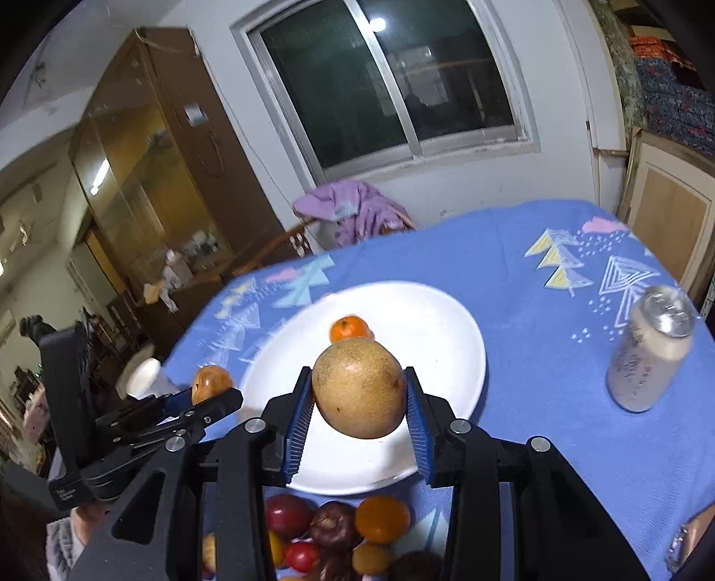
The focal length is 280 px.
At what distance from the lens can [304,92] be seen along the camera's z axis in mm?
1097

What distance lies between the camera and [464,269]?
0.36m

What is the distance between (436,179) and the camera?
1.13m

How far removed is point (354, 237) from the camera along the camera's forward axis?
3.493 feet

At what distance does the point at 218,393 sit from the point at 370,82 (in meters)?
1.41

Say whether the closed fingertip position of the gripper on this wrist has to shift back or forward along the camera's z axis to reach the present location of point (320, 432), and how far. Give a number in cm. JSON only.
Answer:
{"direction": "forward", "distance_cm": 11.3}

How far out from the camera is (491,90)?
34.05 inches

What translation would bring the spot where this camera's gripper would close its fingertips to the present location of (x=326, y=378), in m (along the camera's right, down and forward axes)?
(-0.015, -0.006, -0.020)

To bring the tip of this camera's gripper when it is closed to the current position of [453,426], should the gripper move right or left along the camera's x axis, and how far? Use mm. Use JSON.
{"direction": "right", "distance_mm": 28}

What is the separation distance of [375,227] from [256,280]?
0.48 metres

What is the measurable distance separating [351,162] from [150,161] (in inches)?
41.30

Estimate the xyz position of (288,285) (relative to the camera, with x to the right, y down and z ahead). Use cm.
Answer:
(-13.8, -3.8, 51.9)

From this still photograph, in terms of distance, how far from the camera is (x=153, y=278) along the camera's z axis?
1504 millimetres

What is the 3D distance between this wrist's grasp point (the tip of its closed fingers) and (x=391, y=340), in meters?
0.18

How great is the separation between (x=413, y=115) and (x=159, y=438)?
1.40 metres

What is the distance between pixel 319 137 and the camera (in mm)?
1260

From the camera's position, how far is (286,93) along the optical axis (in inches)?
42.62

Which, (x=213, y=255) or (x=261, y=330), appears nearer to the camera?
(x=261, y=330)

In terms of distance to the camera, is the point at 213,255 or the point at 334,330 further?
the point at 213,255

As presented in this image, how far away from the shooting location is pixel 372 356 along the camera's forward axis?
111 mm

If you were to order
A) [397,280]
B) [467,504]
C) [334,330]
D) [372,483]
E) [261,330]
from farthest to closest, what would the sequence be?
[261,330]
[397,280]
[334,330]
[372,483]
[467,504]

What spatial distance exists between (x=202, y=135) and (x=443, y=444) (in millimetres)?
1391

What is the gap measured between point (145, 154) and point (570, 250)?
5.263ft

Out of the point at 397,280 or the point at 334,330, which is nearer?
the point at 334,330

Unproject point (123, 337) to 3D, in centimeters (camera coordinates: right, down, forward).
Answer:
(-176.4, 24.4, 148.1)

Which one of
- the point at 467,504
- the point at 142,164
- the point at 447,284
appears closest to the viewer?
the point at 467,504

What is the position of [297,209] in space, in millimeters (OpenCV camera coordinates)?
(-263, -405, 1101)
